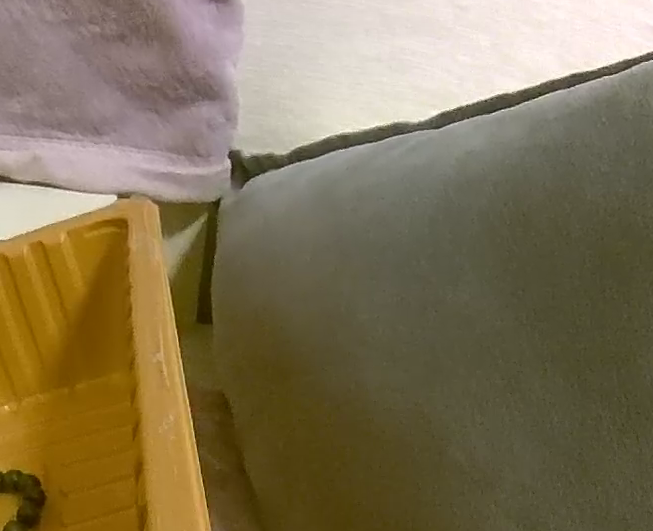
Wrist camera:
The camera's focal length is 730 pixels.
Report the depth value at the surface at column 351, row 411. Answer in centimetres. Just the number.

24.8

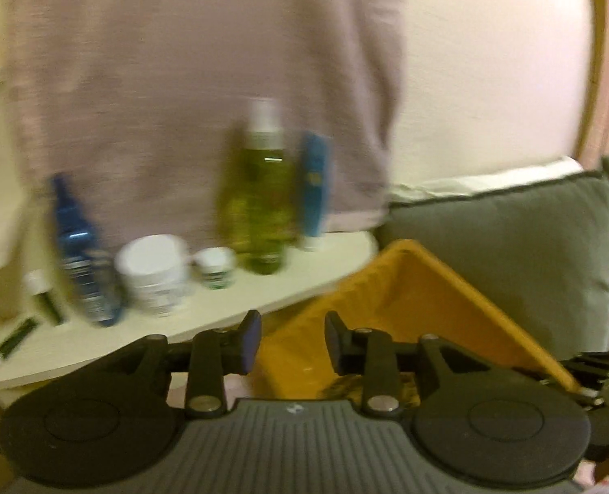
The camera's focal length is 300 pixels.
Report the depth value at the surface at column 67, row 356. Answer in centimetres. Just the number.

20.9

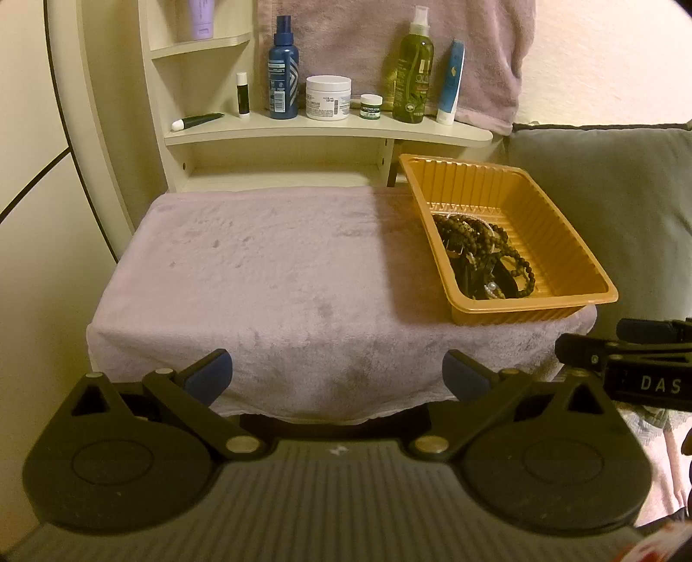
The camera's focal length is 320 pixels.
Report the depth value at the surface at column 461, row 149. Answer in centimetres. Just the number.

51.5

